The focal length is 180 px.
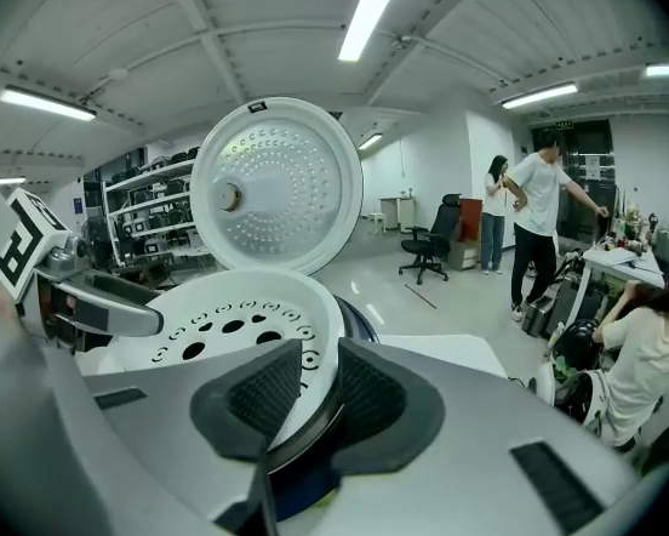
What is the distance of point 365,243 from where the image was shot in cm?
368.2

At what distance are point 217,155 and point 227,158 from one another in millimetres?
18

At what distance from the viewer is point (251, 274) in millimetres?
189

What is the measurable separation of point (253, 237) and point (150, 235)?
340.8 centimetres

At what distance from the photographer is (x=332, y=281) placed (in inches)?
97.24

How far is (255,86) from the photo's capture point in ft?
5.614

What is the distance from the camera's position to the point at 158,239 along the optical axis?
214.4cm

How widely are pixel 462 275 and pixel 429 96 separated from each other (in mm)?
3030

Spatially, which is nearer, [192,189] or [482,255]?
[192,189]

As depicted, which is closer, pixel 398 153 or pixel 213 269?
pixel 213 269

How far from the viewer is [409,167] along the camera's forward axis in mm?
3449

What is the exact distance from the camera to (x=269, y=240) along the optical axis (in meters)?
0.257

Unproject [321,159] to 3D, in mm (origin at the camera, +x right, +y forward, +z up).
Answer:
(-15, 217, 144)

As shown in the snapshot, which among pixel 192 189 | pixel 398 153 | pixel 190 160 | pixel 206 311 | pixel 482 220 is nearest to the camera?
pixel 206 311

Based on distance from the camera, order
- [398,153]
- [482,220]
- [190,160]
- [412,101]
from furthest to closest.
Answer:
[398,153] → [412,101] → [482,220] → [190,160]

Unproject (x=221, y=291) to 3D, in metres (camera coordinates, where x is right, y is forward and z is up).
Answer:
(-0.131, 0.191, -0.030)

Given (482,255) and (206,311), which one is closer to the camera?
(206,311)

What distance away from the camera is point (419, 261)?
2.402m

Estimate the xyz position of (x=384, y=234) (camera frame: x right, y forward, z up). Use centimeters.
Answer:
(111.8, 394.8, 72.3)

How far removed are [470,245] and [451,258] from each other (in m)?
0.335

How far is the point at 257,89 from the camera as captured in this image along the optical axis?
1782 mm

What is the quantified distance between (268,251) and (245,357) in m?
0.202

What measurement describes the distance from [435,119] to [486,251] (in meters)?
2.392
